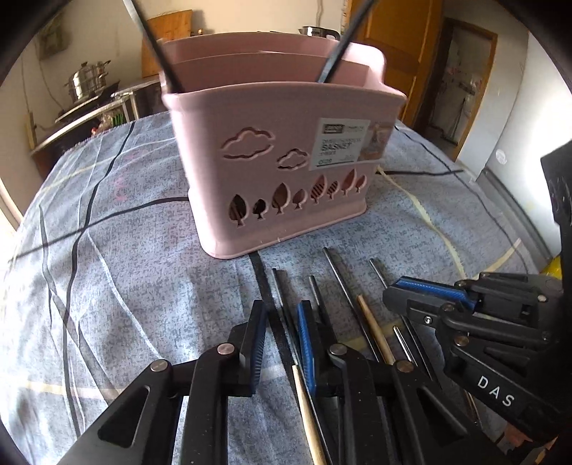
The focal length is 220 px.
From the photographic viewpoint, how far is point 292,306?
128 millimetres

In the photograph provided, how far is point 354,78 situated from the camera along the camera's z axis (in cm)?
12.0

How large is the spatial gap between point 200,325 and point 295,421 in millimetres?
76

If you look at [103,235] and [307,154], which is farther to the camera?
[103,235]

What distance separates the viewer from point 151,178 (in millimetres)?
191

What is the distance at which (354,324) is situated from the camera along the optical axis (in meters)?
0.123

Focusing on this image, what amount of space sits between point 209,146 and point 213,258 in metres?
0.079

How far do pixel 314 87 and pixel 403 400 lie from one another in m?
0.128

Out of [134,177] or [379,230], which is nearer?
[379,230]

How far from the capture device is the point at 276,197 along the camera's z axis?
13.3cm

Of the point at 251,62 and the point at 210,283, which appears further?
the point at 210,283

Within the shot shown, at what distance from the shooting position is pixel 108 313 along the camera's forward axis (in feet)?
0.360

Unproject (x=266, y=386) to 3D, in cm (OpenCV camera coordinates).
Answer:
(-0.9, 7.2, 10.0)

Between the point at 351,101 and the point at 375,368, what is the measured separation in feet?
0.415

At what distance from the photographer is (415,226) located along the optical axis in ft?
0.576

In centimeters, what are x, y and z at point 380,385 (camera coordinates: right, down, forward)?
(3.6, 5.0, 6.4)

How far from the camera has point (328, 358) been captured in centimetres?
7.7

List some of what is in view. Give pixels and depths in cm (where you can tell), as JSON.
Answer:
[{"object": "dark chopstick", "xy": [282, 307], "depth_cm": 12.8}, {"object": "steel pot", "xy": [87, 80]}, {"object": "pink divided basket", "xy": [286, 171], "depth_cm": 11.8}, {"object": "wooden board", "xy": [174, 25]}]
